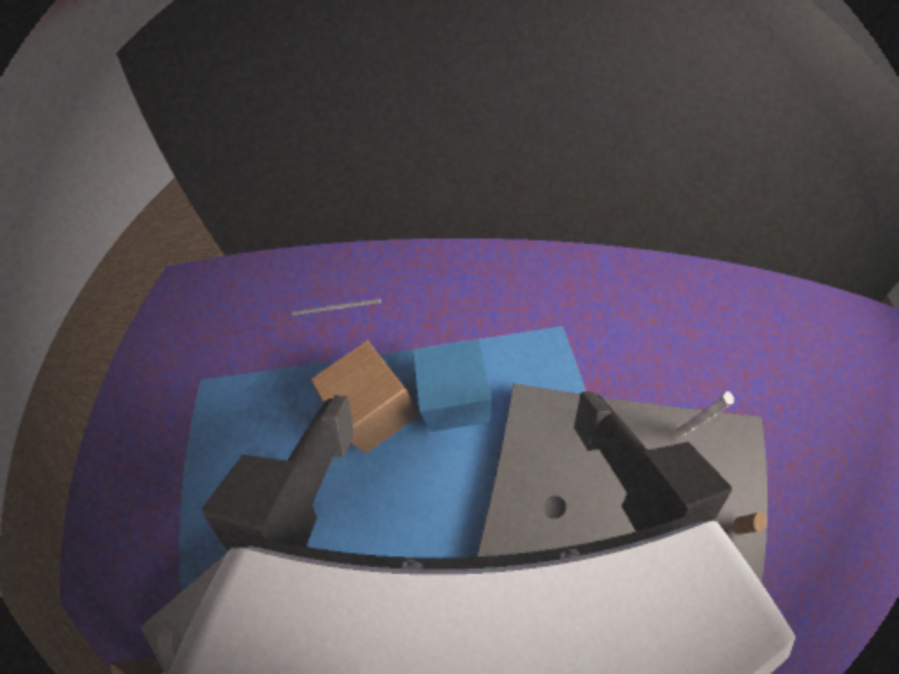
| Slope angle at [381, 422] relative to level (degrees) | 90 |
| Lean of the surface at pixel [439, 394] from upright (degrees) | 90 |
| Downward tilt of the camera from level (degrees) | 56 |
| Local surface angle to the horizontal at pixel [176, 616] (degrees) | 0 |
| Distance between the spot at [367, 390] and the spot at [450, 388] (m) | 0.05 |
